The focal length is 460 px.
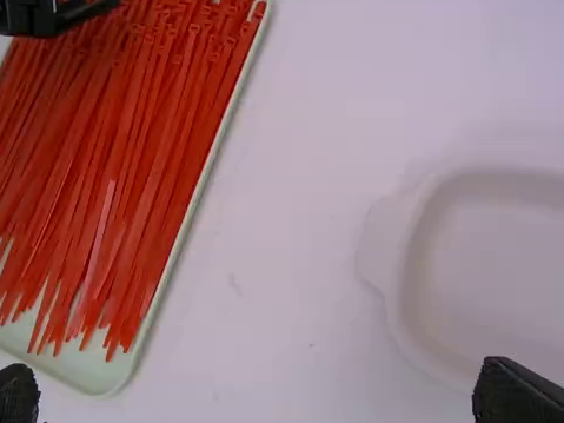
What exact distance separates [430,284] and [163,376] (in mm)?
208

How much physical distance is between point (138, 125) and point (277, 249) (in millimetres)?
164

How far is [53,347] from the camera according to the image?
14.54 inches

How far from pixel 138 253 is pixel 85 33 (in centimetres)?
22.9

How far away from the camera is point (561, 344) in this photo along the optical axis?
0.29 metres

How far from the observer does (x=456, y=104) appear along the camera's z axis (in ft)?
1.15

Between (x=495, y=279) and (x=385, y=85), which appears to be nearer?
(x=495, y=279)

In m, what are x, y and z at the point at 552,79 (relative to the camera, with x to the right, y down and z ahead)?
(0.193, -0.094, 0.341)

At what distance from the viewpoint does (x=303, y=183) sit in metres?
0.36

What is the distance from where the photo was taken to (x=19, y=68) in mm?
447

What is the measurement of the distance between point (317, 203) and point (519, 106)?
160 millimetres

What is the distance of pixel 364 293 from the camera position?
330 mm

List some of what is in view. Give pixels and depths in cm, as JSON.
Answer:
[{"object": "white dish", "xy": [517, 266], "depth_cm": 31.2}]

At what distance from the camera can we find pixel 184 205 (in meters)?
0.37

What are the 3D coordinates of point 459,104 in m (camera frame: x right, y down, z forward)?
(0.131, -0.079, 0.350)

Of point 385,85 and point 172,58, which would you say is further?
point 172,58

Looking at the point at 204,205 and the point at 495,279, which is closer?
the point at 495,279

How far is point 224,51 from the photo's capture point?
392mm
